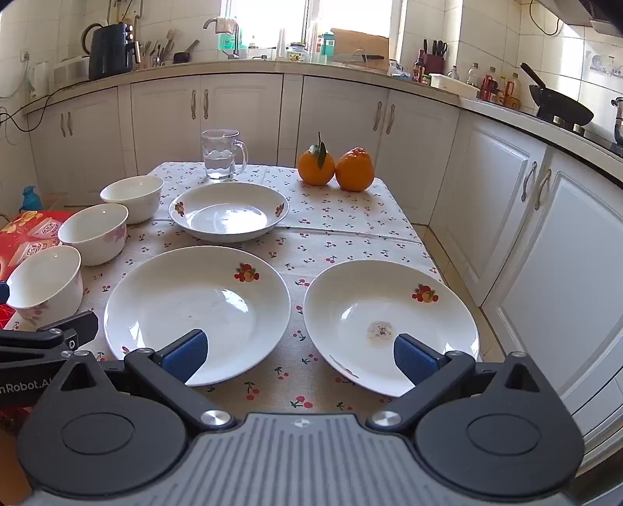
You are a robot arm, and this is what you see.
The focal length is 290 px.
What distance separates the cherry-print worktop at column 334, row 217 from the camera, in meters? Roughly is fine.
0.49 m.

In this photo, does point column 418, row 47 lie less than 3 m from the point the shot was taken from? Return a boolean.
True

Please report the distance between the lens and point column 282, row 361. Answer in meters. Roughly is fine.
0.25 m.

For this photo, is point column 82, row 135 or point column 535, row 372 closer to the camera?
Point column 535, row 372.

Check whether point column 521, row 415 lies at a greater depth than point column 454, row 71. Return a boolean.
False

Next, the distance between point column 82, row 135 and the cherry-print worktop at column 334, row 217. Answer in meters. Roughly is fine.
1.55 m.

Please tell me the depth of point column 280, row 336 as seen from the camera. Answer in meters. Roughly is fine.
0.23 m.

